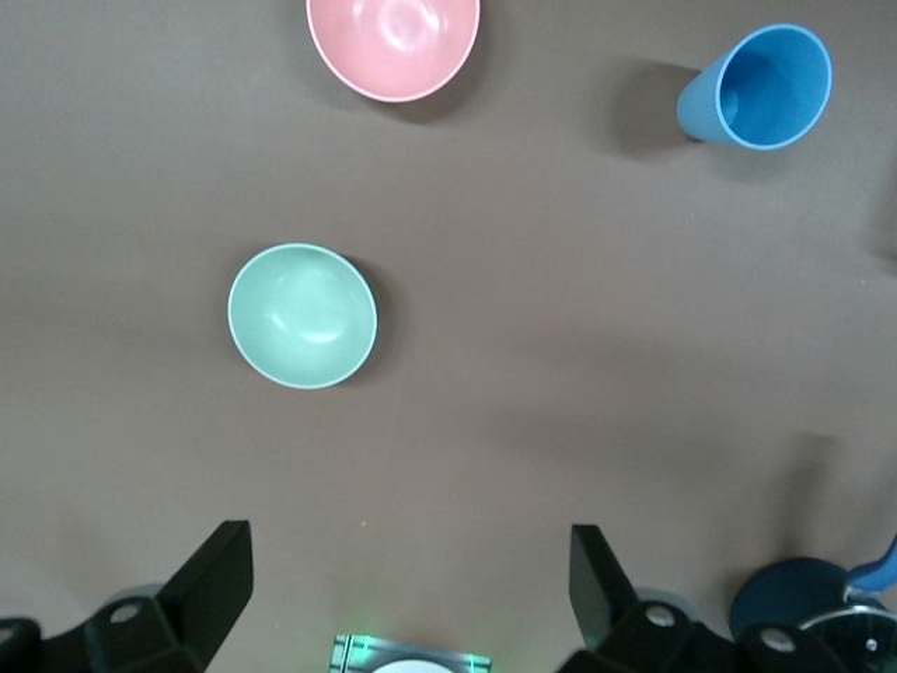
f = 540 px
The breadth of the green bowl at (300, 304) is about 5.3 inches.
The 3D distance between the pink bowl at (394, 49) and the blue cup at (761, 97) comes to 12.4 inches.
